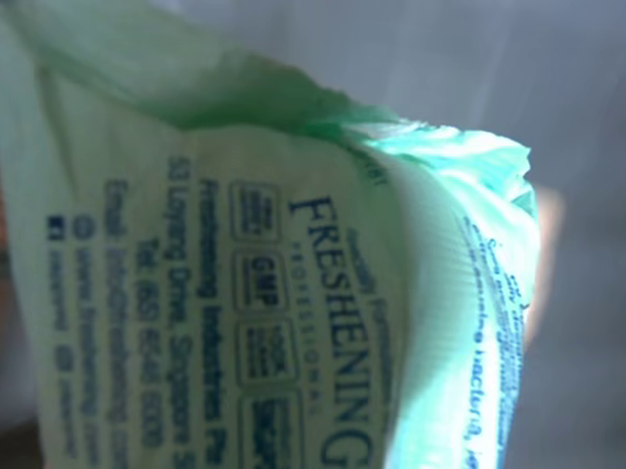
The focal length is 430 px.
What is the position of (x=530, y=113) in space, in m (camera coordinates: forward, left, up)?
(0.138, -0.069, 0.038)

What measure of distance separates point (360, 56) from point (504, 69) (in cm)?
4.5

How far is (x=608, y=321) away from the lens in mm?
142

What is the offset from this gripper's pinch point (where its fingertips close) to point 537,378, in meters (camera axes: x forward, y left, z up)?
(0.047, -0.081, -0.013)

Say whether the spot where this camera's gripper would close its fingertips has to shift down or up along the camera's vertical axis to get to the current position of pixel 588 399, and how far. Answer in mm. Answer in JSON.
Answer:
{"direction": "down", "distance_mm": 20}

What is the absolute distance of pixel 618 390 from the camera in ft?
0.469

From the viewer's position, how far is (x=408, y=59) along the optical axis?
135 millimetres

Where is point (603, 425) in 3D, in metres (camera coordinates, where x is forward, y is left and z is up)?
(0.143, -0.094, -0.062)

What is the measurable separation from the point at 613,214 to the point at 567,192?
0.053ft

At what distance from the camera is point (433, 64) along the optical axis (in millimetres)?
135

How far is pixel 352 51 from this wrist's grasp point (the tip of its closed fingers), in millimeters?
101

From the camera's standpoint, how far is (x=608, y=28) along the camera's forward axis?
13.7 cm

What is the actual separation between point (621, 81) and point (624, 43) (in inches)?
0.45

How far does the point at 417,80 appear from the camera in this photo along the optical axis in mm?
136

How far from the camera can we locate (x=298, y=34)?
13.2cm

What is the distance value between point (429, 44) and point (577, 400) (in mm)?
124

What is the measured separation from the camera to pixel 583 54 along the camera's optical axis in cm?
13.7

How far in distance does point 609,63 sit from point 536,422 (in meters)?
0.117

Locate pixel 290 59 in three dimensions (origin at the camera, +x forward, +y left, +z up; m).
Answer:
(0.133, 0.007, 0.055)

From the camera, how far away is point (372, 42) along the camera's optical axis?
0.134 m

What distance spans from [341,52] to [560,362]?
0.402 feet
